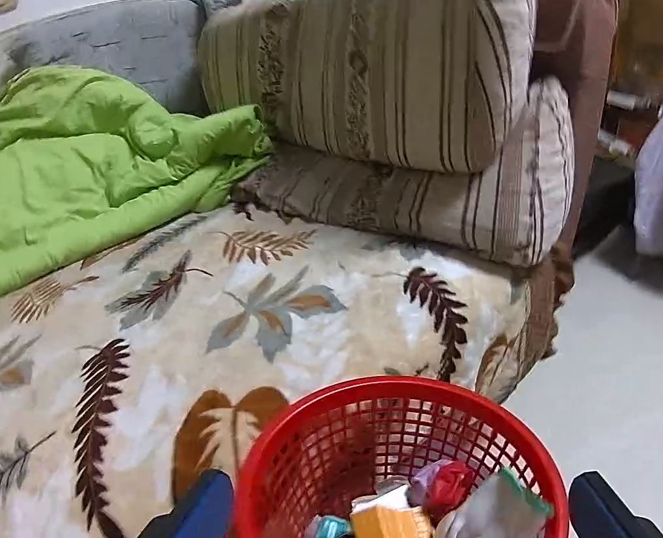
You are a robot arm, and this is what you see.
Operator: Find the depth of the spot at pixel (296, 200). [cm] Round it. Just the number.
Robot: 71
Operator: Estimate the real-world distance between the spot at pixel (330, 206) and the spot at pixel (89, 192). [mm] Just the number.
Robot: 501
